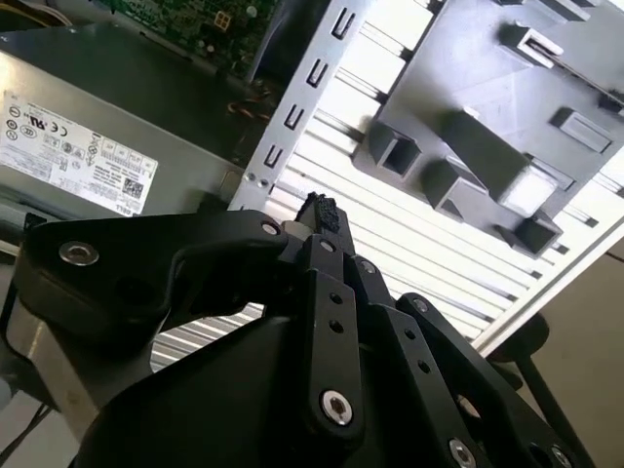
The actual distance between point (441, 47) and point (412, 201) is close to 5.6 inches.
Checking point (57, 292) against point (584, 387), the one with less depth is point (57, 292).
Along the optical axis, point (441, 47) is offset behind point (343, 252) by 7.5 inches.
